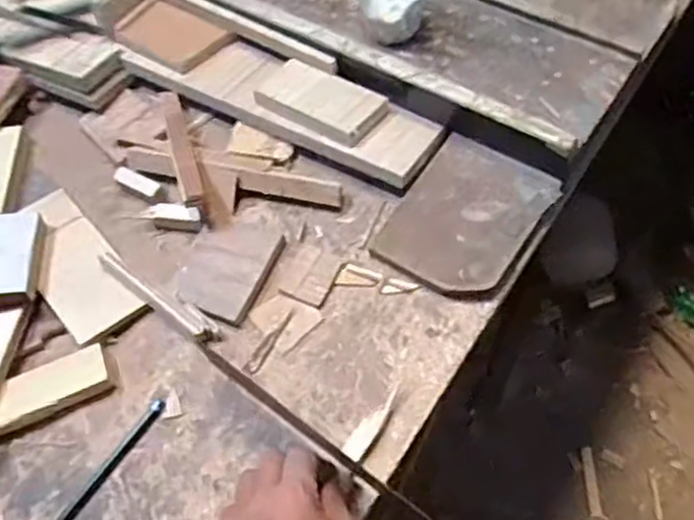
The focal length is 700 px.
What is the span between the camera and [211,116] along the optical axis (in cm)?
67.6

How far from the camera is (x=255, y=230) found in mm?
604

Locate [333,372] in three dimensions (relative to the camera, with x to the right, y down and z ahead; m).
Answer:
(-0.010, 0.087, 0.540)

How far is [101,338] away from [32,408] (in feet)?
0.230

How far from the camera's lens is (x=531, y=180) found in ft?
1.929

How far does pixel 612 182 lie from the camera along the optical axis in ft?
4.140

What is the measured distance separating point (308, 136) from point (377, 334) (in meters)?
0.192

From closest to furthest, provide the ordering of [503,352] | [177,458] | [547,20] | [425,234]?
1. [177,458]
2. [425,234]
3. [547,20]
4. [503,352]

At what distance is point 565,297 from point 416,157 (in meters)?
0.774

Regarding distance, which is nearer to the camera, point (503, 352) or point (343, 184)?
point (343, 184)

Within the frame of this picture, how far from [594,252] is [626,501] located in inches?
17.14

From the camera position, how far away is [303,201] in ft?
2.015

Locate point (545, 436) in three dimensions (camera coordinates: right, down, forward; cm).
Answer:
(34.2, 30.4, 118.3)

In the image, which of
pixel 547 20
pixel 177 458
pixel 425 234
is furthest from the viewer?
pixel 547 20

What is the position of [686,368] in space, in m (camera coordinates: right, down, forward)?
(0.592, 0.189, 1.185)

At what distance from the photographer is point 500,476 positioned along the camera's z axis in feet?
3.828

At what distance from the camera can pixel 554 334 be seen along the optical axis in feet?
4.115

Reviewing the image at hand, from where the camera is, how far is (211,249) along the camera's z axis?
1.944 ft

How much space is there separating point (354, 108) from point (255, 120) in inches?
3.68

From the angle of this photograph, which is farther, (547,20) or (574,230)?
(574,230)

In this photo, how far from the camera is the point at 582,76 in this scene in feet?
2.002

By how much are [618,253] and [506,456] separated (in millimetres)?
424

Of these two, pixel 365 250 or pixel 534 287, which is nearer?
pixel 365 250
